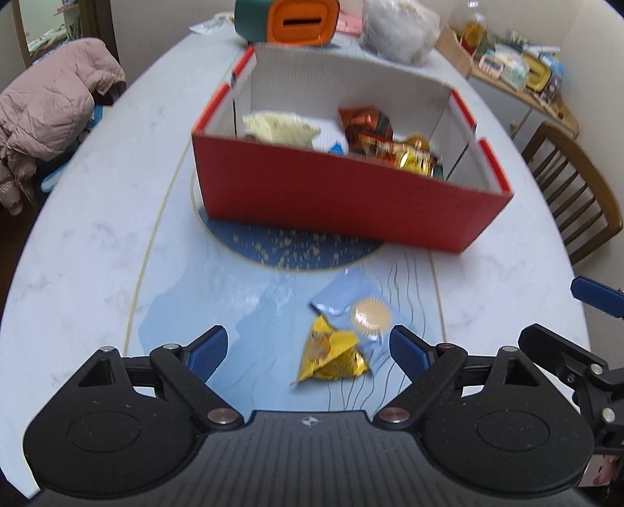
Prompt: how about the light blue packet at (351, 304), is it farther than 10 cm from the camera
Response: Yes

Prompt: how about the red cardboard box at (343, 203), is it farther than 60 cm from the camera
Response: No

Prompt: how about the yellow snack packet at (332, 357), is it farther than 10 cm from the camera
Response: Yes

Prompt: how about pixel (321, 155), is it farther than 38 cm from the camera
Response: No

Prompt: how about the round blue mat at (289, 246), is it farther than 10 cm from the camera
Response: Yes

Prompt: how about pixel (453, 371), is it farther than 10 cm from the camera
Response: No

